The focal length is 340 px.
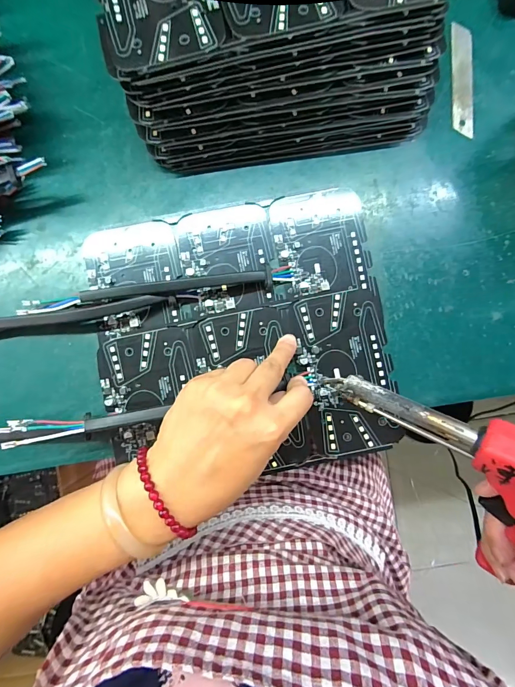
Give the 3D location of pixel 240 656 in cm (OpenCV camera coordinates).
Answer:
(-0.9, 16.5, 17.9)

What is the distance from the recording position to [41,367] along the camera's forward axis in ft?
0.925

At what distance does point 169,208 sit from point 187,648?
300 mm

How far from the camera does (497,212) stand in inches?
11.38

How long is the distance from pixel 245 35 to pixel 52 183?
0.635 feet

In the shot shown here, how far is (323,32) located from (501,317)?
0.251 meters

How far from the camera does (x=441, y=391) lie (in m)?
0.286

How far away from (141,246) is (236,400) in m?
0.169

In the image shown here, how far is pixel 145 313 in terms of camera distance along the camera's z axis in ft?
0.933

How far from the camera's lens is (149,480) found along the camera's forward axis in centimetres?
20.6

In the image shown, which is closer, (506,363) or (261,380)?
(261,380)

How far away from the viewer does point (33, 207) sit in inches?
11.55

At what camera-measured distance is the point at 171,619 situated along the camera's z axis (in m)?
0.197

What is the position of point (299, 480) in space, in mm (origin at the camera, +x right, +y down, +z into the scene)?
(47, 154, 382)

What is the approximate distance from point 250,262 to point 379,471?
34.0 cm

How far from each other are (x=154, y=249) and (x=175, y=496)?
195 millimetres

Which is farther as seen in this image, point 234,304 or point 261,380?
point 234,304

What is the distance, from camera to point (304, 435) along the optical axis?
279 millimetres

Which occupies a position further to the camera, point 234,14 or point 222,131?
point 222,131

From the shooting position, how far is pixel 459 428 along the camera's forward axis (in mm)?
207

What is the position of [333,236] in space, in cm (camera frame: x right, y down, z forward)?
(6.5, -9.1, 28.9)
